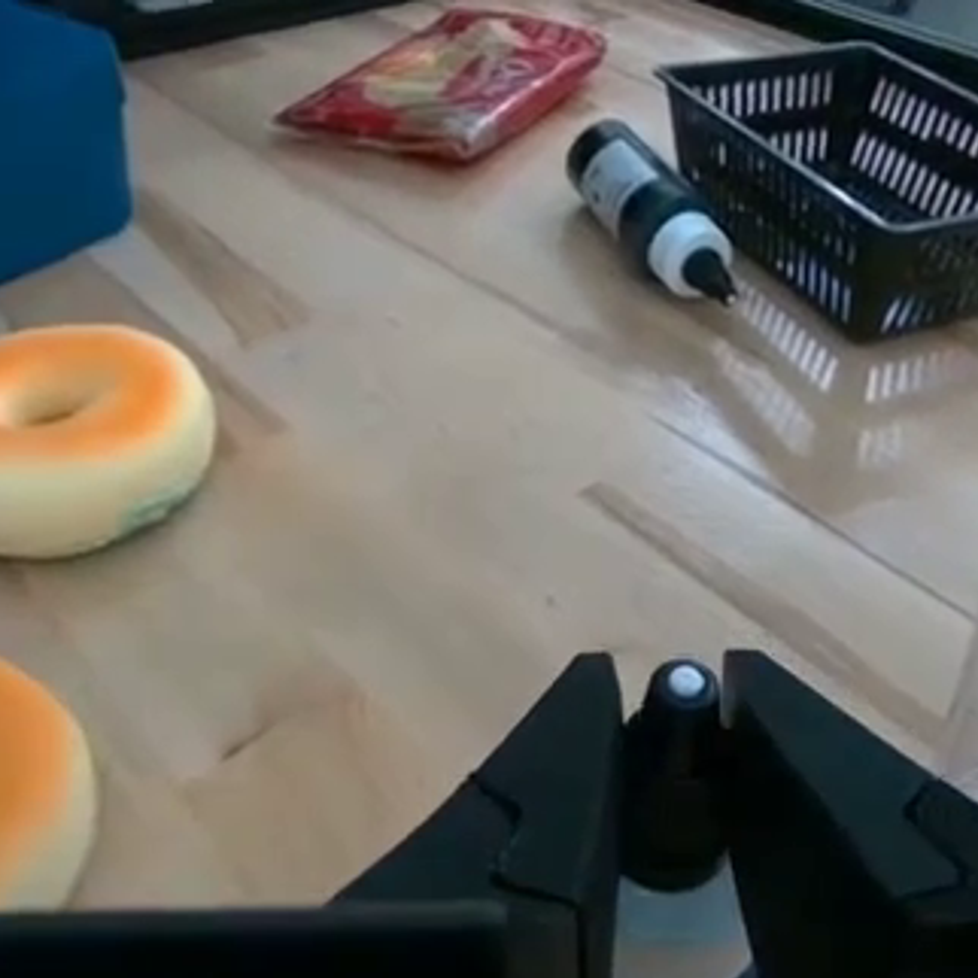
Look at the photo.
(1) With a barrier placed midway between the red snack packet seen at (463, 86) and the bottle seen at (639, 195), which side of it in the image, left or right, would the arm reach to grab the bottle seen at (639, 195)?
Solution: Right.
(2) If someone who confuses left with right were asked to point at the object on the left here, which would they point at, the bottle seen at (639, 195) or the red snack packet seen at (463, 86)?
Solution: The bottle.
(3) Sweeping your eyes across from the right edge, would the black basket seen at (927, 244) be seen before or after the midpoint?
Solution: Before.
